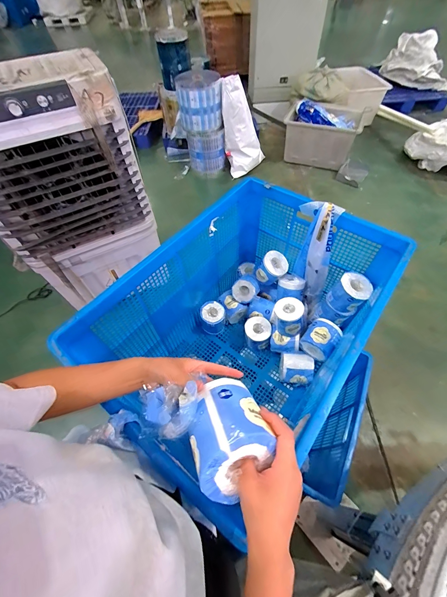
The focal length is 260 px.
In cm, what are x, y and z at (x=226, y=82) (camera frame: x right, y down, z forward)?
(3.0, -189.9, 228.3)

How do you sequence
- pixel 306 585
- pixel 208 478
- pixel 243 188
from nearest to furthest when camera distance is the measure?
pixel 208 478
pixel 306 585
pixel 243 188

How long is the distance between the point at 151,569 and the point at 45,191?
1.305 m

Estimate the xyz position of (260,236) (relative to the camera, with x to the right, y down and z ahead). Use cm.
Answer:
(15.3, -25.2, 105.7)

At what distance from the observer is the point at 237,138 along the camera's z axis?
250.5 cm

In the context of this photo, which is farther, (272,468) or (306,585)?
(306,585)

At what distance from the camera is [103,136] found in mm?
1060

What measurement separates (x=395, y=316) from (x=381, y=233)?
148.2 cm

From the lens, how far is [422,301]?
1.877 m

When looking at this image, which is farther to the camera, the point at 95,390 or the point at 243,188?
the point at 243,188

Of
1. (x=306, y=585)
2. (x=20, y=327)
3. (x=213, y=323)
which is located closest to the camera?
(x=306, y=585)

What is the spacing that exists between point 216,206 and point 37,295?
1698mm

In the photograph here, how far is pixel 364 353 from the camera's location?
1057 mm

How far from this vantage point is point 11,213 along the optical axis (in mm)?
1093

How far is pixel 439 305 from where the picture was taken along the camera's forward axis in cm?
180.9

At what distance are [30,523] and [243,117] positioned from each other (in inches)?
110.82

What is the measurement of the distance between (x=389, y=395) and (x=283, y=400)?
0.997 m

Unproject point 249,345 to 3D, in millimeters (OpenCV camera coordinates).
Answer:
(104, 191, 1060)

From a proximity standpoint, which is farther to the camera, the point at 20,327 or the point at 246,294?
the point at 20,327

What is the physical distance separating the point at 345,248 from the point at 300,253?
0.551 ft

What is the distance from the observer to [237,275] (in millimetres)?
1184

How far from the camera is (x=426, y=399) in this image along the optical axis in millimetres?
1485

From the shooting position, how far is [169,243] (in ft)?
2.420
